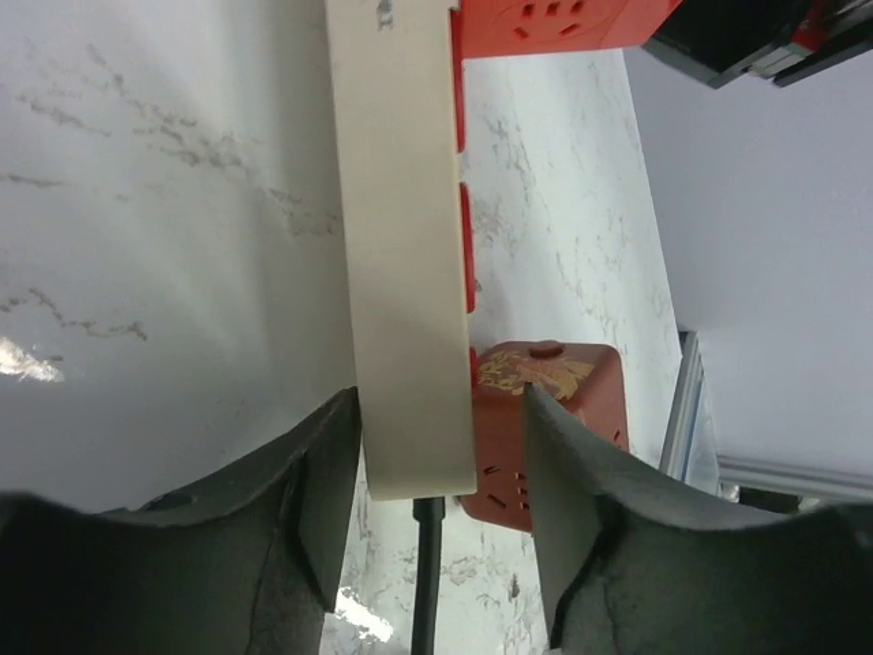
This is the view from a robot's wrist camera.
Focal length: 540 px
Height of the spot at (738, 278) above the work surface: 5.2 cm.
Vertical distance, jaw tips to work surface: 3.3 cm.
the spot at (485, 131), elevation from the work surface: 0.0 cm.
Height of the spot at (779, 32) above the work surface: 11.1 cm.
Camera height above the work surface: 11.8 cm.
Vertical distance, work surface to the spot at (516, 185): 0.0 cm.
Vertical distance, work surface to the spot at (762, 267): 7.5 cm.
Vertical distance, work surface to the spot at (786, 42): 11.2 cm.
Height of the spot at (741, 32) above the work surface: 9.9 cm.
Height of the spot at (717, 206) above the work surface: 4.0 cm.
